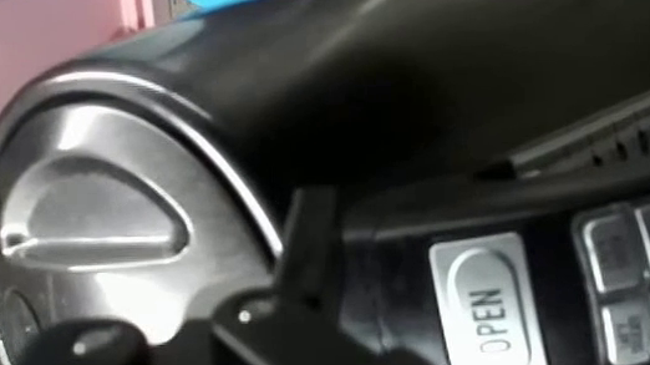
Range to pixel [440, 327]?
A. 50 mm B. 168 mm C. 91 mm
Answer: B.
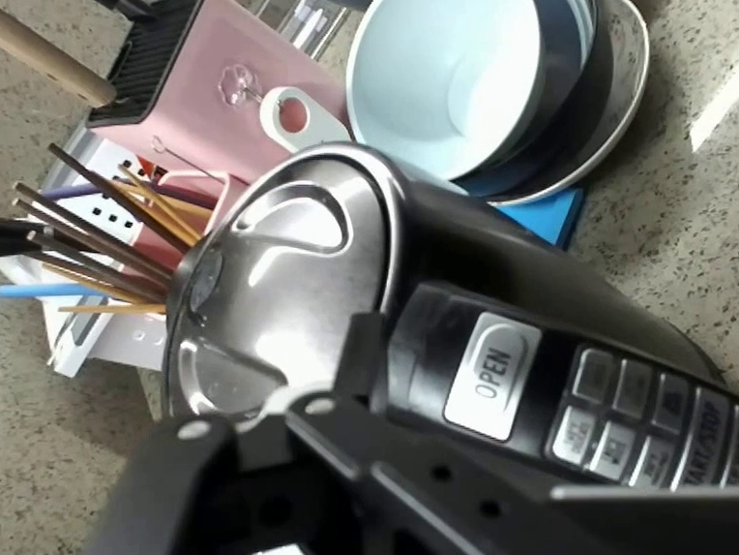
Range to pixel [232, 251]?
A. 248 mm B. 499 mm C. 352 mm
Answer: A.
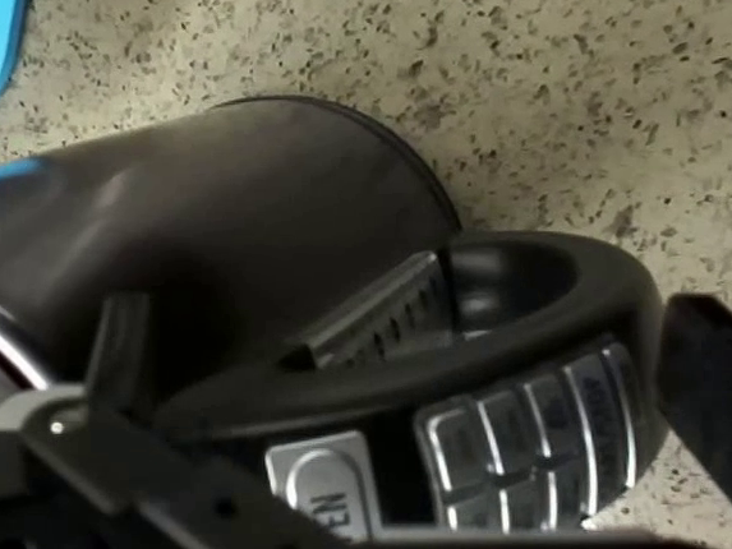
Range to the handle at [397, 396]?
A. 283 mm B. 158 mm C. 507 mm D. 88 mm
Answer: B.
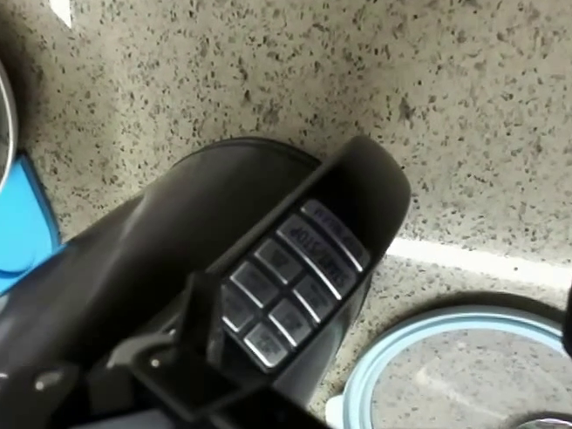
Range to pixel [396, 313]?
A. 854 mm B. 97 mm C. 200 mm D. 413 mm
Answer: D.
